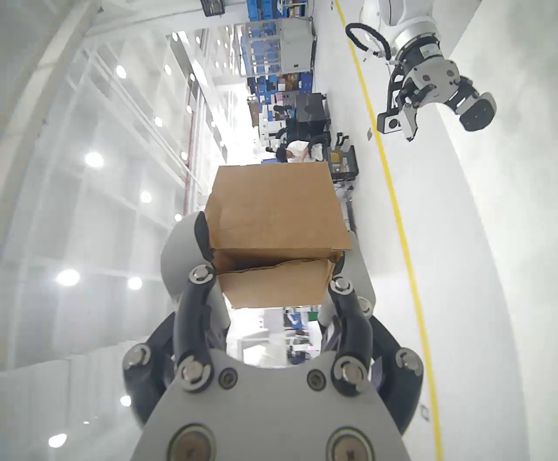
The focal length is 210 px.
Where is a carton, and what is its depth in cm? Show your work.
Position in the image: (273, 211)
Edge pixels: (209, 239), (348, 230)
Apparent size = sqrt((348 - 209)^2 + (239 - 230)^2) = 139 px
Physical size ≈ 7.3 cm
Depth = focal length * physical size / apparent size = 210 * 7.3 / 139 = 11.0 cm
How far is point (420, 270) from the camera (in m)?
1.760
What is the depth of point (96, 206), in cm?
487.5
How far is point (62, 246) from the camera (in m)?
4.141
